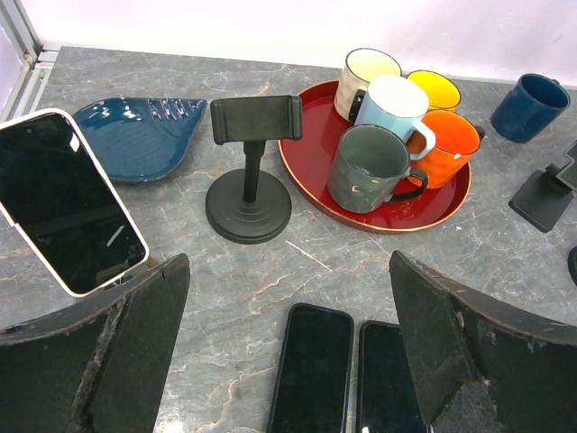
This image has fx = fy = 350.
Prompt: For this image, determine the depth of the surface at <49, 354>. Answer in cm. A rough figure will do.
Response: about 6 centimeters

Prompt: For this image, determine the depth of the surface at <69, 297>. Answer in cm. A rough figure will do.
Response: about 38 centimeters

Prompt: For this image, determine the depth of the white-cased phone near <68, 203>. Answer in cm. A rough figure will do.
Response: about 28 centimeters

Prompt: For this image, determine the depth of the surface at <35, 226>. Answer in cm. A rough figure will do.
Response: about 27 centimeters

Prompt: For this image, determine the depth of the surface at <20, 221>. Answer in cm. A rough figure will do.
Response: about 27 centimeters

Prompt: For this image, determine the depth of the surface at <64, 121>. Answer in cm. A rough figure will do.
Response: about 27 centimeters

